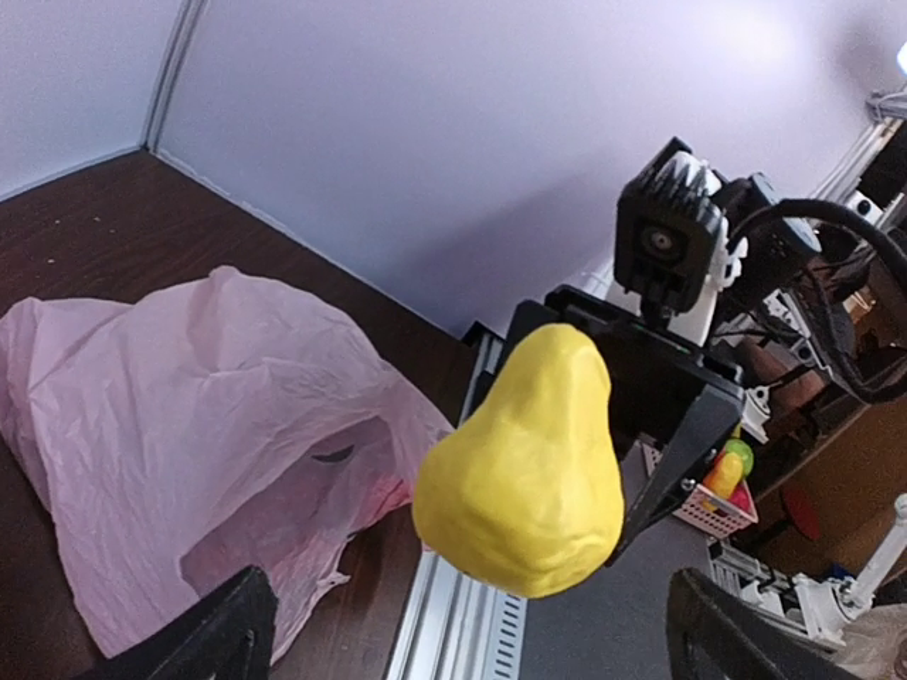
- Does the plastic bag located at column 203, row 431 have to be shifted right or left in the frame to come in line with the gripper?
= right
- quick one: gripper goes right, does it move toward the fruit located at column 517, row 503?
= Yes
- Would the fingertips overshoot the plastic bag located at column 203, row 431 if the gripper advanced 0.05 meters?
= No
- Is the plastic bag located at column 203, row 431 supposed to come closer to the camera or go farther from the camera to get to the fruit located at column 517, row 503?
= closer
